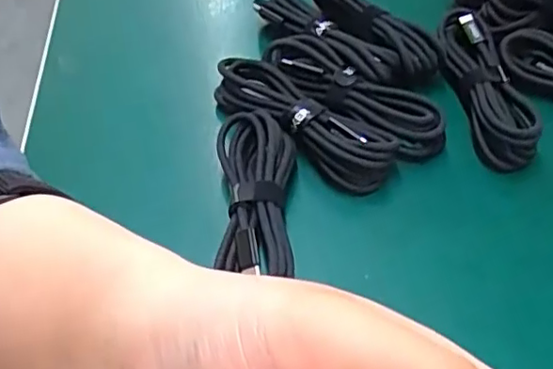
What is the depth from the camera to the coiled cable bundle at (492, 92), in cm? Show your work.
Edges: (447, 15), (523, 169)
True span across the line of sight: about 9.8 cm
Apparent span = sqrt((523 - 447)^2 + (169 - 15)^2) = 172 px
Focal length: about 610 px
Depth = focal length * true span / apparent span = 610 * 9.8 / 172 = 34.8 cm
